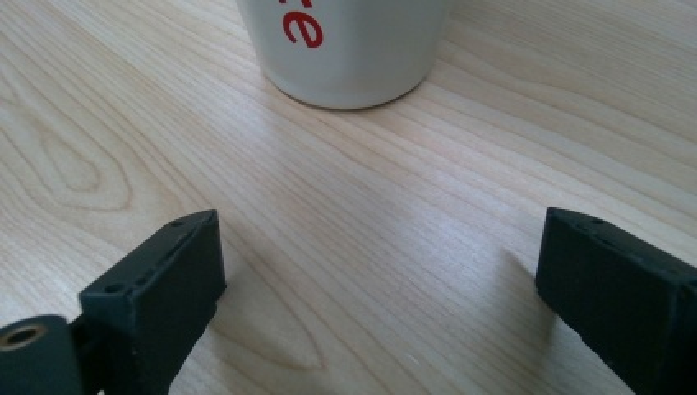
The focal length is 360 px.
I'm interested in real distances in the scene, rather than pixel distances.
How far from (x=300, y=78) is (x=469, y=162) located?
6.0 cm

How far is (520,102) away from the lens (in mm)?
125

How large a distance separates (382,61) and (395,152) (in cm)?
2.8

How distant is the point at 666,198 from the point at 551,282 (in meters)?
0.06

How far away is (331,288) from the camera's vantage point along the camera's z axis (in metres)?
0.10

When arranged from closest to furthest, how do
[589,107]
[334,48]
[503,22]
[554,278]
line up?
[554,278] → [334,48] → [589,107] → [503,22]

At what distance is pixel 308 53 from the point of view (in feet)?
0.33

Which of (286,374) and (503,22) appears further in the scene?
(503,22)

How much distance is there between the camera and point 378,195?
108 millimetres

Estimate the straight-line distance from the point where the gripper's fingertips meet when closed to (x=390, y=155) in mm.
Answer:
21

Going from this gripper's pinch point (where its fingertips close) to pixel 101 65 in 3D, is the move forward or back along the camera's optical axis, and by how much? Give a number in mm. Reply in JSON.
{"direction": "forward", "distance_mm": 21}

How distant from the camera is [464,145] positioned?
117mm

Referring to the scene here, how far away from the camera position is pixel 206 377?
0.09 m

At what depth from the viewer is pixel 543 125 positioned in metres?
0.12

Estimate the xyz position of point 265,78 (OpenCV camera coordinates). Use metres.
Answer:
(-0.030, -0.043, 0.130)

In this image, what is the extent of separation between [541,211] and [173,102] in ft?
0.41

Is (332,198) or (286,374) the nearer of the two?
(286,374)

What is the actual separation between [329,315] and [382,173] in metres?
0.04

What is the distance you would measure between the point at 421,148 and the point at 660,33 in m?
0.12

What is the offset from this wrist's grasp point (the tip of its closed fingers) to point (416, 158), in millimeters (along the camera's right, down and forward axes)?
(13, -19, 2)

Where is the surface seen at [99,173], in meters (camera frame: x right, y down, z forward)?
(-0.078, -0.007, 0.111)

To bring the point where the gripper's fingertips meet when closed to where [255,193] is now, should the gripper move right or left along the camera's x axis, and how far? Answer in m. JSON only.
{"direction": "left", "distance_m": 0.037}

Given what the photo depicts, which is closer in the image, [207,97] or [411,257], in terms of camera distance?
[411,257]

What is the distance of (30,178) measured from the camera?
0.11m

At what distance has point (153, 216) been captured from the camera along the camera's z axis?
4.13 inches

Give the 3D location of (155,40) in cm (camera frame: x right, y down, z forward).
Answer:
(-7.6, -6.2, 13.9)

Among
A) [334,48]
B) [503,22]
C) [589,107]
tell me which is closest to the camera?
[334,48]
